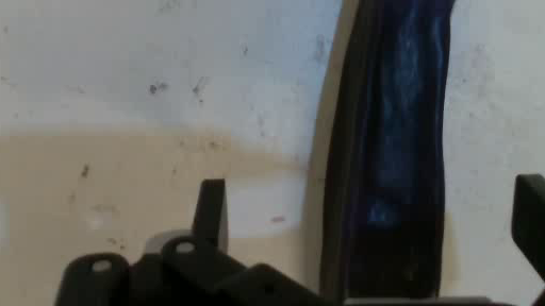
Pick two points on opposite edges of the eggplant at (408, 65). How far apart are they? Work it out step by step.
Real span ≈ 3.5 cm
Endpoints: (345, 61), (447, 69)
Span in pixels = sqrt((447 - 345)^2 + (69 - 61)^2) = 102 px
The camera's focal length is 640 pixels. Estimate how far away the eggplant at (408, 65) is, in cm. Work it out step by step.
Distance = focal length * real span / span in pixels = 640 * 3.5 / 102 = 22.0 cm
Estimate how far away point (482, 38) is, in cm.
24.9
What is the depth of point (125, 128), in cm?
24.3
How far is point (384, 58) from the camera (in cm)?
21.7
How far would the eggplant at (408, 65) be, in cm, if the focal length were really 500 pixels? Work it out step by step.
Distance = focal length * real span / span in pixels = 500 * 3.5 / 102 = 17.2 cm
